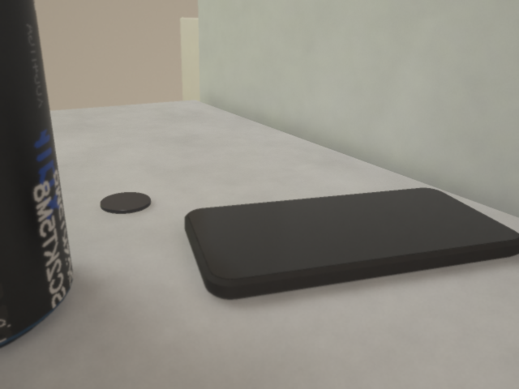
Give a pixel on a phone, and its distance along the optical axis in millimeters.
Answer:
[338,240], 186 millimeters

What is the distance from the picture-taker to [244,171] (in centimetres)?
29.2

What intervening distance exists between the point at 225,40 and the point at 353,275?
14.46 inches

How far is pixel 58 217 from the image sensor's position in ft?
0.473

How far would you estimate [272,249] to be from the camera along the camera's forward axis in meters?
0.177

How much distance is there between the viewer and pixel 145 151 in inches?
12.92

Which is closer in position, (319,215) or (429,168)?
(319,215)

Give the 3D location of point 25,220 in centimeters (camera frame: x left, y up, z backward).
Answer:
(6.6, -0.7, -12.7)

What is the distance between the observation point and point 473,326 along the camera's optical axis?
14.9cm

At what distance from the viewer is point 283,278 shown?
0.160m

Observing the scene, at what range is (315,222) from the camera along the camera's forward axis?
0.202 m

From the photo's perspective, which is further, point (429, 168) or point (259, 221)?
point (429, 168)

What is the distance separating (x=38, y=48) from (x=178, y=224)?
0.344ft

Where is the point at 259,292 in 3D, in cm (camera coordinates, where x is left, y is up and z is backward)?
(0.0, -3.5, -15.9)

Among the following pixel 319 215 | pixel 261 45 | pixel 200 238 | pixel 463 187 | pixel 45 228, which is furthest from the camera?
pixel 261 45

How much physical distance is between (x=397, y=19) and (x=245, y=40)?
18.9cm

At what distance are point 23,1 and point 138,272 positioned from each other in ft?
0.325

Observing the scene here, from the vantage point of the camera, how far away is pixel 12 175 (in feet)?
0.395
